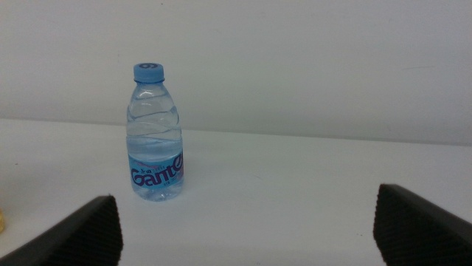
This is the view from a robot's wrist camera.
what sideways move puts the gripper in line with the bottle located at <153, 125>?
4.0 inches left
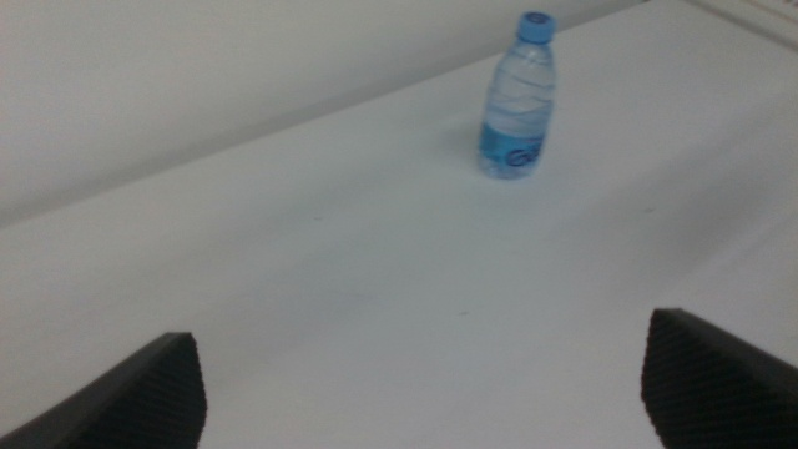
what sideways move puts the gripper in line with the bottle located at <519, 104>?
4.2 inches right
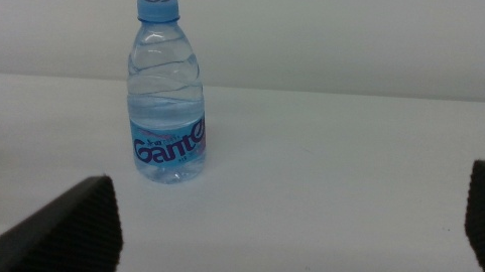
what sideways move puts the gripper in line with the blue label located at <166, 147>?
4.1 inches left
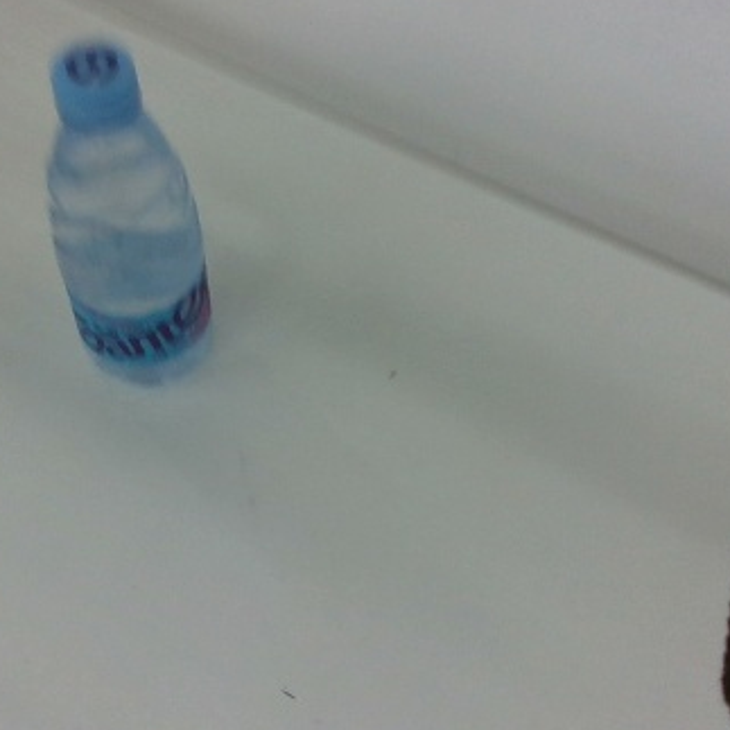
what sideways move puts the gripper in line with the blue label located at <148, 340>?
2.9 inches left
